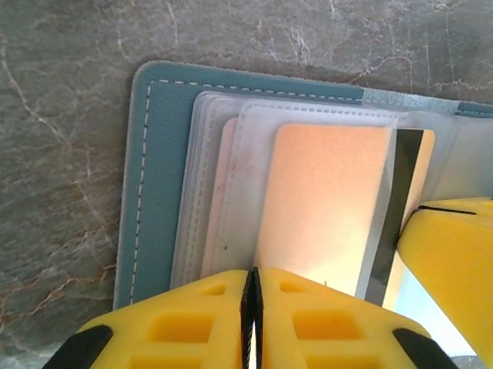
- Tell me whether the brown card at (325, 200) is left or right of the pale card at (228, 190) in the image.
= right
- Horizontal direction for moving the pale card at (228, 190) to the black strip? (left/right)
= right
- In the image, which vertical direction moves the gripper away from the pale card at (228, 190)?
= down
